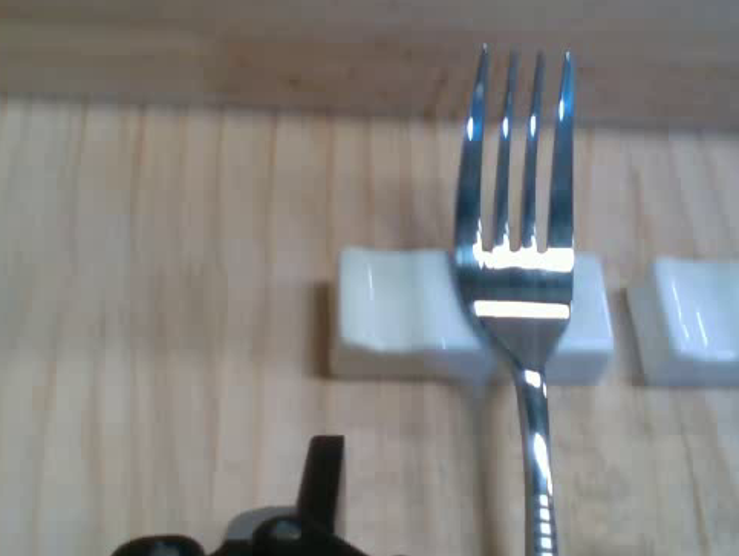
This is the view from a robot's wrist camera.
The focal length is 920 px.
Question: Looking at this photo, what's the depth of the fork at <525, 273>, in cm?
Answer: 24.6 cm

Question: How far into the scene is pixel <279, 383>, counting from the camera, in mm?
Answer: 248 mm

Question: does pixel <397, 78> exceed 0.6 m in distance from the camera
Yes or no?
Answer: No

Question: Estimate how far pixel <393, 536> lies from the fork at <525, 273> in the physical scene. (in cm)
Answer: 7.7 cm

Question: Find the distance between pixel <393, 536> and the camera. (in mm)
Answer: 227 mm

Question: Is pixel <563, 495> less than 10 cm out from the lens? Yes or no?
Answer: No

